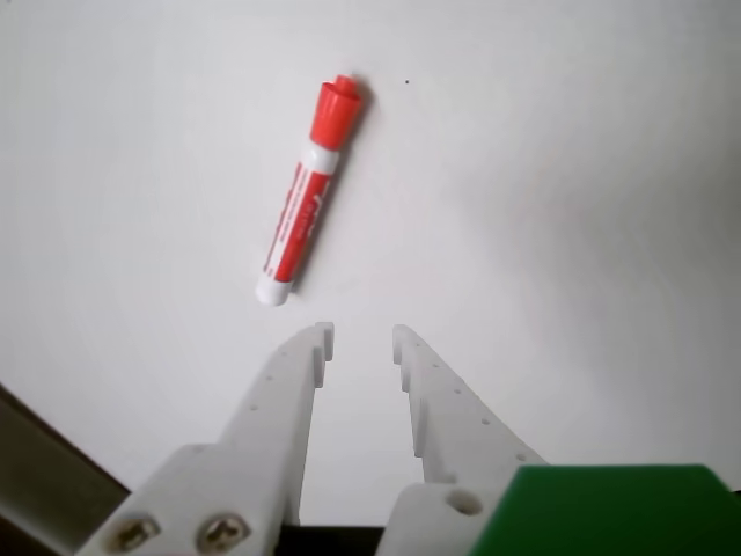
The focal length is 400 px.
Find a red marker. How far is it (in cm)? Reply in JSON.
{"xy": [338, 104], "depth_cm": 16.6}
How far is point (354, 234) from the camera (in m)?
0.21
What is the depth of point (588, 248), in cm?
19.2
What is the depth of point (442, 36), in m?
0.16
